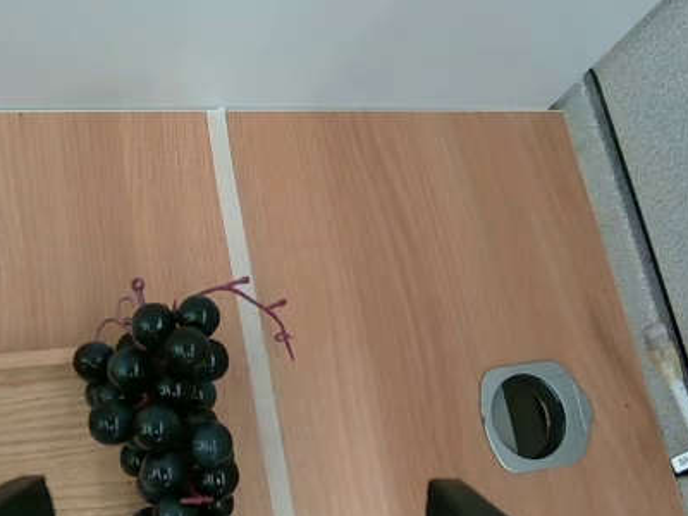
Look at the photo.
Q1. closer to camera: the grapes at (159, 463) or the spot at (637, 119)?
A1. The grapes at (159, 463) is in front.

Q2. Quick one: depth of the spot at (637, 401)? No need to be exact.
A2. It's 45 centimetres away.

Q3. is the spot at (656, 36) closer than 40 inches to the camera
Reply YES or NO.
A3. YES

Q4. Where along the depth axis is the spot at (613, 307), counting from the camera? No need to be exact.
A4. Its depth is about 48 centimetres.

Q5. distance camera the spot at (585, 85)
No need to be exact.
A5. 50 centimetres from the camera.

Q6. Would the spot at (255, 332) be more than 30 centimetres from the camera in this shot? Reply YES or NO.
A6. YES

